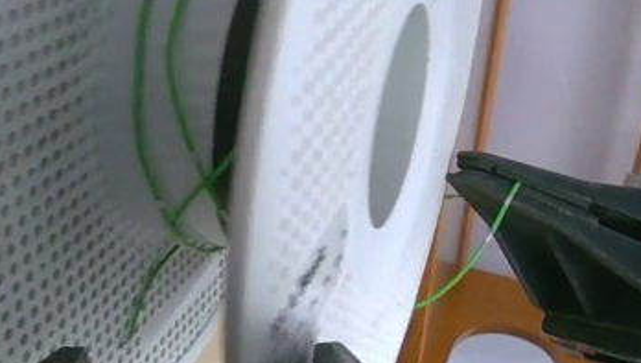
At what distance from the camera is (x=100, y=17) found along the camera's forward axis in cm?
17.9

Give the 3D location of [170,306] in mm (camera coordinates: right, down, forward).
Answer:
(-47, 39, 244)

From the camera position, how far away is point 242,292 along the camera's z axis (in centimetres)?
11.3

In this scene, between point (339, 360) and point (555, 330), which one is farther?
point (555, 330)

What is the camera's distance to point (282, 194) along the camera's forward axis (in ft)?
0.390

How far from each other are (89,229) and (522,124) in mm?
605

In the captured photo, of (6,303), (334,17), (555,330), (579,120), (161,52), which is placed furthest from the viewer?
(579,120)

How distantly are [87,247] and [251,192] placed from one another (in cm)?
9.8

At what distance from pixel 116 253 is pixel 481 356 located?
0.729 m

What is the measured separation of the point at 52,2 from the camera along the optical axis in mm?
162

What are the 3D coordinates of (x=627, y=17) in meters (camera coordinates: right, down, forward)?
(0.247, -0.132, 0.676)

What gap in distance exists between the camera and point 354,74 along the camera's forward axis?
0.141 metres

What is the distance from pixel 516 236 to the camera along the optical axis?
1.010 ft

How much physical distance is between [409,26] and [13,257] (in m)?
0.105

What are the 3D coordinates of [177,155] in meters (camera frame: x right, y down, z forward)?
(-0.035, -0.006, 0.191)

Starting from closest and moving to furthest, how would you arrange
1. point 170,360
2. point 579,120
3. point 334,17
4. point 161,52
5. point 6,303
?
1. point 334,17
2. point 6,303
3. point 161,52
4. point 170,360
5. point 579,120

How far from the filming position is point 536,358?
853 mm

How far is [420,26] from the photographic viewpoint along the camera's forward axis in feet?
0.648

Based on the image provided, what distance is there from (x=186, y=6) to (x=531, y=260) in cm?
18.3

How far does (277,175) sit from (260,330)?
0.082 feet

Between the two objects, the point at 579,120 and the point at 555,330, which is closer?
the point at 555,330

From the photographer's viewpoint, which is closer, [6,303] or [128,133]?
[6,303]

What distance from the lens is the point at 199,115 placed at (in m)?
0.183
